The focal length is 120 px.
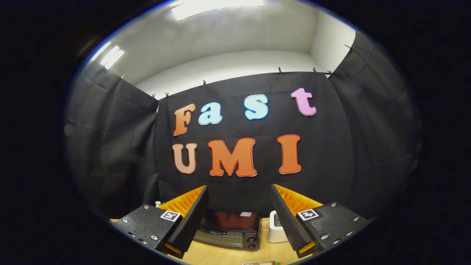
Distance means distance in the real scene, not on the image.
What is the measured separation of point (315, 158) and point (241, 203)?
62.5 centimetres

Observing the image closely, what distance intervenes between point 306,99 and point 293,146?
1.445 ft

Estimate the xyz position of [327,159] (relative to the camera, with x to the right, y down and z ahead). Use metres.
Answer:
(0.608, 0.176, 0.656)

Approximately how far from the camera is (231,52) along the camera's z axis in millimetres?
1817

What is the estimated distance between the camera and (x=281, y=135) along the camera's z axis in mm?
786

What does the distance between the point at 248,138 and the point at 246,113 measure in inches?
8.63

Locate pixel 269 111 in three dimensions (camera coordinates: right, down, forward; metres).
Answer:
(0.222, -0.223, 0.852)

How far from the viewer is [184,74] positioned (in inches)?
72.89

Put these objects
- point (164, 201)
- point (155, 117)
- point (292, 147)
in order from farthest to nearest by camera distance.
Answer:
point (155, 117) → point (164, 201) → point (292, 147)

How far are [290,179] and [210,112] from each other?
85.1 cm

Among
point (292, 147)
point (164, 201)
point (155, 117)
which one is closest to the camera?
point (292, 147)

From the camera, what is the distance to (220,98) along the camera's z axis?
3.283ft

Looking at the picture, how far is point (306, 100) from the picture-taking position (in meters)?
0.802

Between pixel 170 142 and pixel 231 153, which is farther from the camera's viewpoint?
pixel 170 142

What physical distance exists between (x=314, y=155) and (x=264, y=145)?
1.182ft

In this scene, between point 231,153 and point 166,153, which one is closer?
point 231,153

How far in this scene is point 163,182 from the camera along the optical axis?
939 millimetres

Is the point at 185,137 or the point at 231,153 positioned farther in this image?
the point at 185,137

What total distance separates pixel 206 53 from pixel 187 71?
0.584 metres

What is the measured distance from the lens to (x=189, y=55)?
1714mm

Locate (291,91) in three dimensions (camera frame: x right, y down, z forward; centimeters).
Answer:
(42.2, -42.6, 85.5)

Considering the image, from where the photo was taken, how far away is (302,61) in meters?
1.509

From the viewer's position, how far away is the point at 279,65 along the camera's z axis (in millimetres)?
1553
